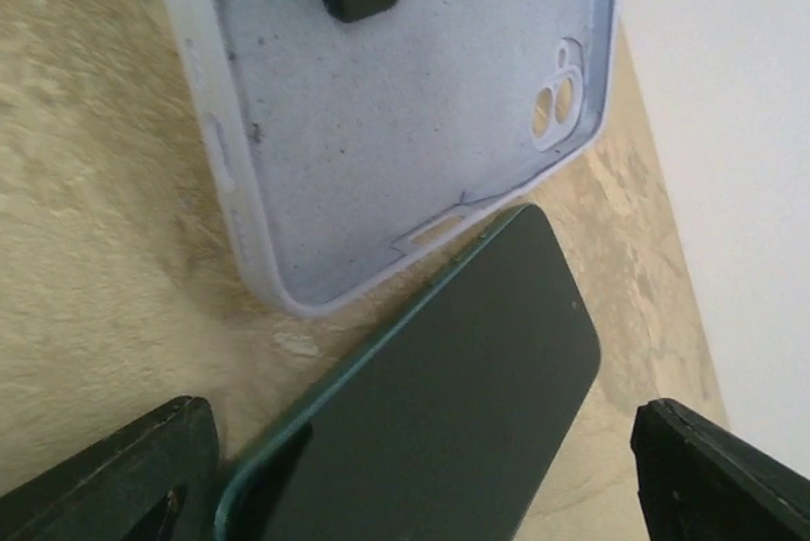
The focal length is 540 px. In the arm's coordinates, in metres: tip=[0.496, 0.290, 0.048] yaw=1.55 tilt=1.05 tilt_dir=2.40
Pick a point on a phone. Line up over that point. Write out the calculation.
Phone: pixel (406, 468)
Spot straight below the gripper: (333, 422)
Error right in the image ≈ 0.022 m
Error up in the image ≈ -0.012 m
Image right, in the arm's axes = (cos(yaw), sin(yaw)) = (cos(1.55), sin(1.55)) = (0.021, 1.000)
Image up, in the arm's axes = (-sin(yaw), cos(yaw)) = (-1.000, 0.021)
Move = error right · image right + error up · image up = 0.022 · (0.021, 1.000) + (-0.012) · (-1.000, 0.021) = (0.012, 0.022) m
New position = tip + move = (0.496, 0.290) + (0.012, 0.022) = (0.508, 0.312) m
Length of the move = √(0.012² + 0.022²) = 0.025 m
Already lined up (within 0.02 m)? 0.025 ≥ 0.02, so no
